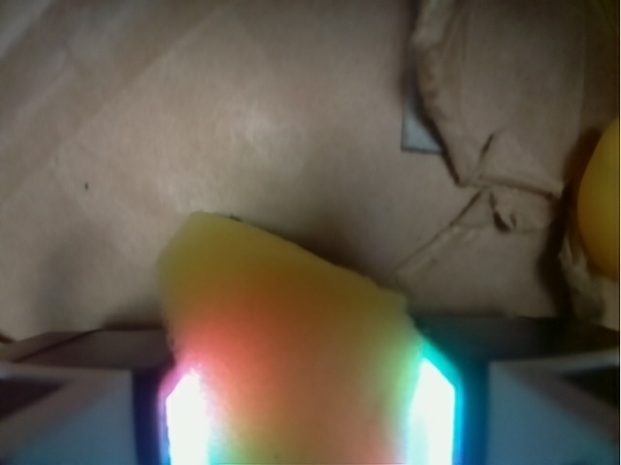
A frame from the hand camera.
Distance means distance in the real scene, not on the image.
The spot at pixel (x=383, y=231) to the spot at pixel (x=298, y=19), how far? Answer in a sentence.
The spot at pixel (x=383, y=231) and the spot at pixel (x=298, y=19) sit about 0.057 meters from each other.
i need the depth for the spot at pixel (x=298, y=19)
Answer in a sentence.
As far as I can tell, the spot at pixel (x=298, y=19) is 0.077 meters from the camera.
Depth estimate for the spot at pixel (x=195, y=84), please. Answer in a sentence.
From the lens, the spot at pixel (x=195, y=84) is about 0.078 meters away.
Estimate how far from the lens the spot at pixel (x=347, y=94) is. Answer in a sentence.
From the lens, the spot at pixel (x=347, y=94) is about 0.080 meters away.
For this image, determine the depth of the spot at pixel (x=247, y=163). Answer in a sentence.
Looking through the camera, the spot at pixel (x=247, y=163) is about 0.081 meters away.
